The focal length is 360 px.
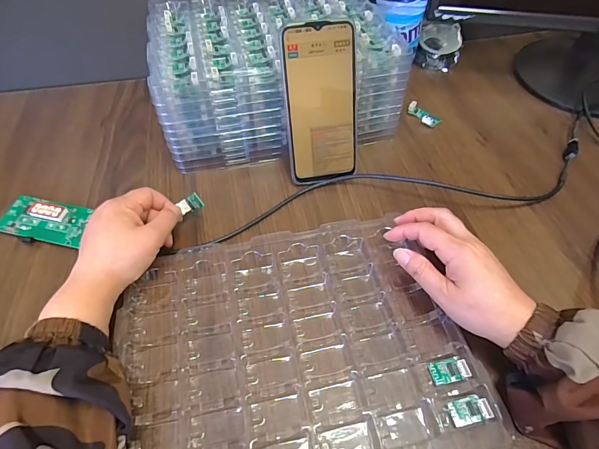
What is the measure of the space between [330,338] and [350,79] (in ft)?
0.832

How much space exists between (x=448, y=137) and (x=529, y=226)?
6.04 inches

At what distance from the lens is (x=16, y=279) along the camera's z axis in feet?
1.128

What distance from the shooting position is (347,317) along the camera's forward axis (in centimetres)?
32.3

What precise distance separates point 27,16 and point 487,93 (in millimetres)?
692

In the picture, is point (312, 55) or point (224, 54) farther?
point (224, 54)

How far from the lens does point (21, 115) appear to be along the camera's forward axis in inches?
19.41

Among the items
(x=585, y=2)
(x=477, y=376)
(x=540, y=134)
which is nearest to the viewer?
(x=477, y=376)

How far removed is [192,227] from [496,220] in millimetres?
323

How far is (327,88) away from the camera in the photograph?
1.229 feet

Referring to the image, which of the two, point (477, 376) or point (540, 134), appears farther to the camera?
point (540, 134)

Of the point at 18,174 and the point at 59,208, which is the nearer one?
the point at 59,208

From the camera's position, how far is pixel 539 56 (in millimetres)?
563

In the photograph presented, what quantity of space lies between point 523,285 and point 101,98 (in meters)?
0.575

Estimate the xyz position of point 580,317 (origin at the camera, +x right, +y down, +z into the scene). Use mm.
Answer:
(195, 64, 253)

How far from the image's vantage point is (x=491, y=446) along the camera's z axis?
263 mm

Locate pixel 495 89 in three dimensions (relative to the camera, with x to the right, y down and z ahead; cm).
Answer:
(28.5, -19.7, 53.1)

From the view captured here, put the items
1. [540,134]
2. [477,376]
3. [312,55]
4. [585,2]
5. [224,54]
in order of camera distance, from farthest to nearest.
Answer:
[585,2], [540,134], [224,54], [312,55], [477,376]

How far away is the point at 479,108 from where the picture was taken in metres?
0.508

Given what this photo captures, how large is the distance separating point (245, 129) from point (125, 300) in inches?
8.94

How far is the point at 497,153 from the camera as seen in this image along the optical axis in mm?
453

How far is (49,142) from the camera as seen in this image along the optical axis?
463 millimetres

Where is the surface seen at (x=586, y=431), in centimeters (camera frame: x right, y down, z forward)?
(18.7, 13.5, 23.8)
